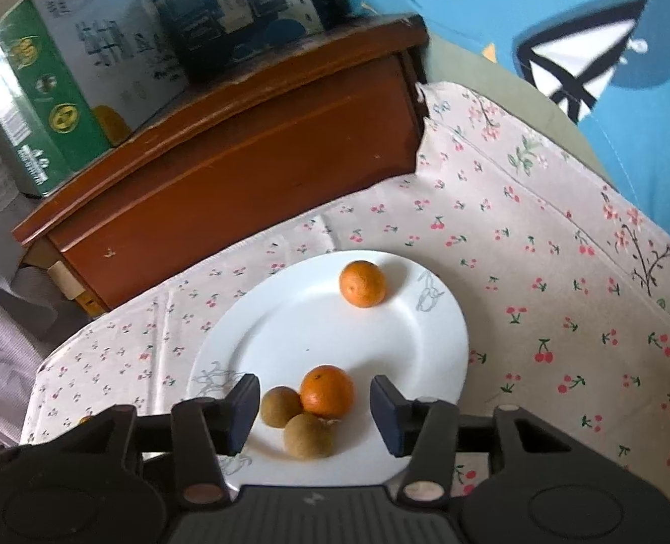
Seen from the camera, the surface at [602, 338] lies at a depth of 0.19 meters.
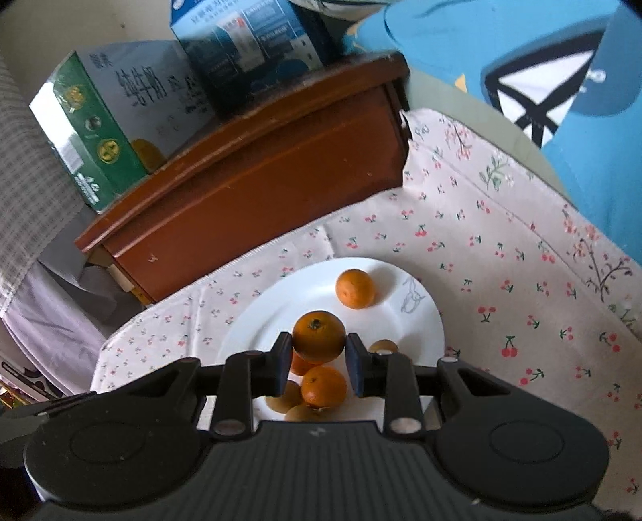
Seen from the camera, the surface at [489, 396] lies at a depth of 0.06 meters.
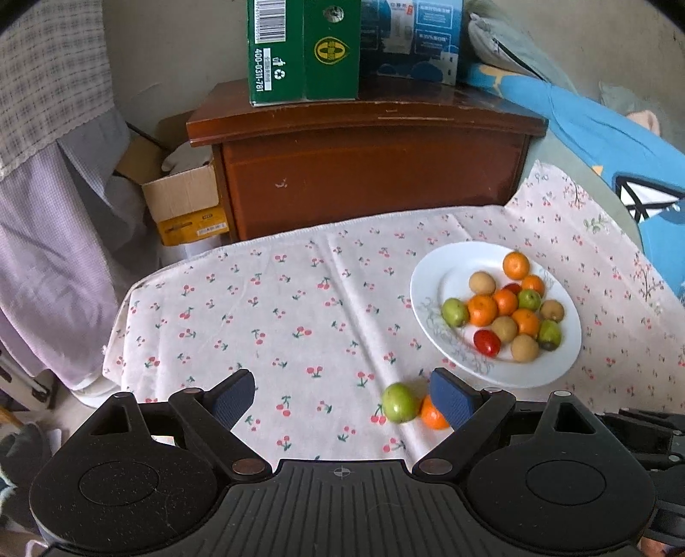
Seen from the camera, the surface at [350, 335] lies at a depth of 0.30 meters.
